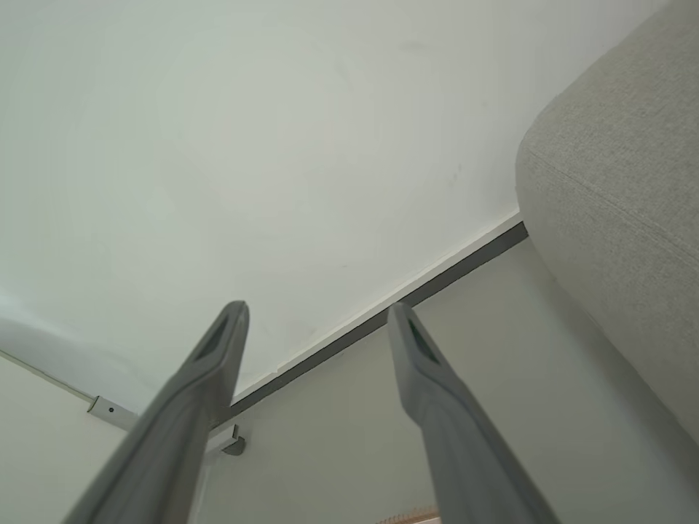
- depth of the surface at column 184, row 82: 58.7 cm
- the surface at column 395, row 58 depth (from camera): 59.0 cm
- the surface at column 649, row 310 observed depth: 25.3 cm
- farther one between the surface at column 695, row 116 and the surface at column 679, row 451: the surface at column 679, row 451
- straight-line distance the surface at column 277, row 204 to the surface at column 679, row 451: 69.5 cm
